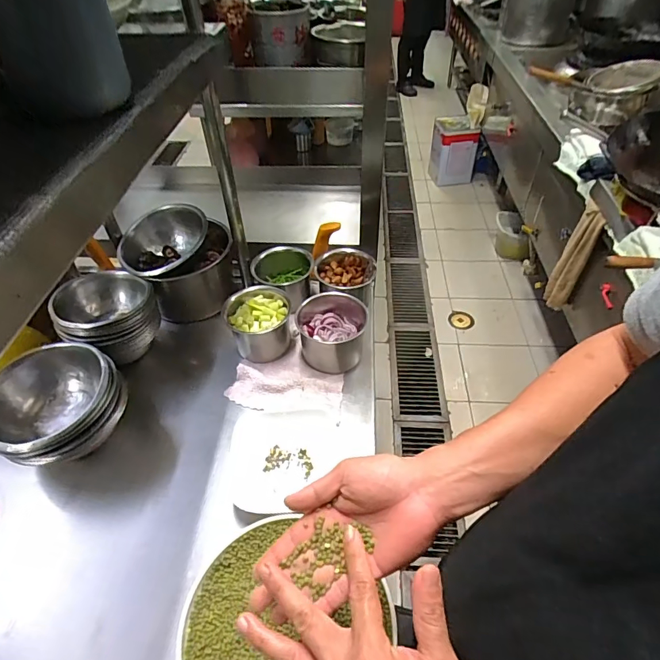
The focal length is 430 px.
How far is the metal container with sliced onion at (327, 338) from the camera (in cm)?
75.0
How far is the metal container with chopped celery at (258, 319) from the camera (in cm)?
76.2
